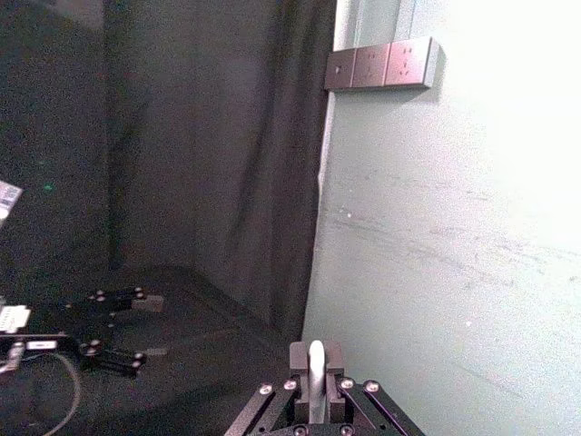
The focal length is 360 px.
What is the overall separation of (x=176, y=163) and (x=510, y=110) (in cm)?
66.3

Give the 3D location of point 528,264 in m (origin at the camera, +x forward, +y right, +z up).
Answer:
(0.598, 0.403, -0.078)

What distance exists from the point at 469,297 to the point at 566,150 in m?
0.296

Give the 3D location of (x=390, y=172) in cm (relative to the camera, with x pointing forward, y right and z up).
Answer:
(78.0, 22.0, 10.2)

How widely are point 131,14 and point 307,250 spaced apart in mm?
632

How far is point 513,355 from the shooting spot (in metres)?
0.619

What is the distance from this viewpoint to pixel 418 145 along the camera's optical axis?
28.73 inches

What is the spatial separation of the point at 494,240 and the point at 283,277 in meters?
0.498

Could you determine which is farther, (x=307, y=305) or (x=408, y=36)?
(x=307, y=305)

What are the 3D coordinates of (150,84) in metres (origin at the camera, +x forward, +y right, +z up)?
(0.730, -0.287, 0.277)

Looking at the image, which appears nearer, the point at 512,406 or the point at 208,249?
the point at 512,406

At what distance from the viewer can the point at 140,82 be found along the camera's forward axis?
0.719 m

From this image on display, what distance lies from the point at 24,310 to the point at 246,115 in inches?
23.99

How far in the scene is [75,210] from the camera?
72.3 centimetres

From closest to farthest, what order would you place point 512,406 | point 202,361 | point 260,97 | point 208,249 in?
point 202,361
point 512,406
point 260,97
point 208,249

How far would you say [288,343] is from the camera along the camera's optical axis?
595mm

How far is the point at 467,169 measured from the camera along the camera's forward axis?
66.2 centimetres

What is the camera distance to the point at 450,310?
696 millimetres

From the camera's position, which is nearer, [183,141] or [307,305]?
[183,141]

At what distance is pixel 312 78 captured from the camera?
84.9cm

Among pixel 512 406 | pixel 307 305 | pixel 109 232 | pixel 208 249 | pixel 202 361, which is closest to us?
pixel 202 361

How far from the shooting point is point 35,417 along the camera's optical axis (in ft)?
1.232

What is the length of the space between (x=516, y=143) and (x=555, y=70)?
0.120 meters
